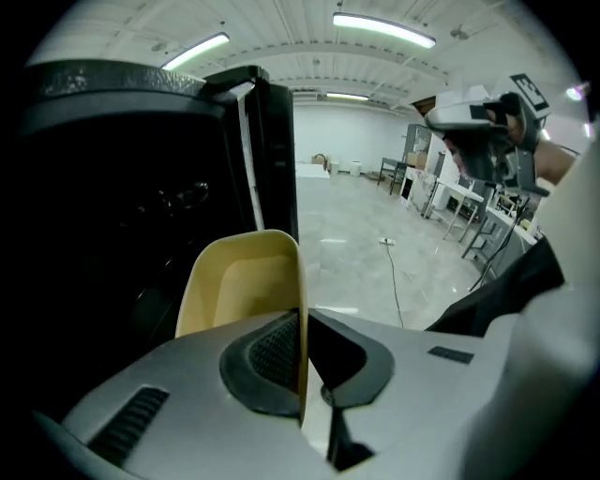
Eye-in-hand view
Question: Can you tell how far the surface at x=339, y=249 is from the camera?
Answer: 154.0cm

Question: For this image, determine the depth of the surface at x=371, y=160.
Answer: 451.6cm

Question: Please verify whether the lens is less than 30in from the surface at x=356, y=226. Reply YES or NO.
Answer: NO

